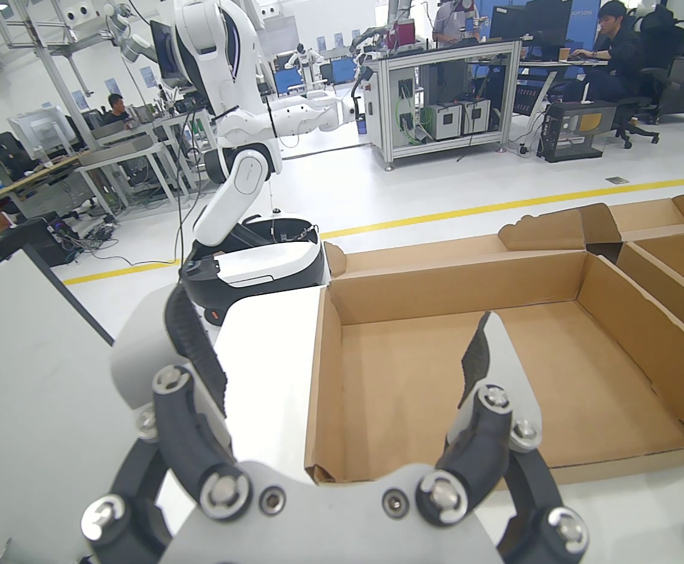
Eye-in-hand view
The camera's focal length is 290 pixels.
In the real scene, the spot at <355, 132> and the spot at <248, 183> are separated by 3.43 metres, point to point.
Between the spot at <391, 451> and the spot at <248, 183>, the one that comes first in depth is the spot at <391, 451>.
distance from the spot at <391, 451> to the spot at <233, 14> is roughly 1.28 metres
Out of the spot at <233, 14> and the spot at <355, 132>, closest to the camera is the spot at <233, 14>.
The distance of the spot at <279, 153> from the spot at <432, 193> is about 1.48 metres.
